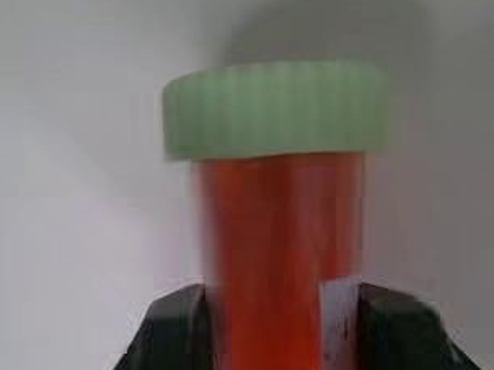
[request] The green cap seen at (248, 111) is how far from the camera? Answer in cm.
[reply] 7.9cm
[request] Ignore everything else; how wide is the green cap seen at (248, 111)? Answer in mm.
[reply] 11mm
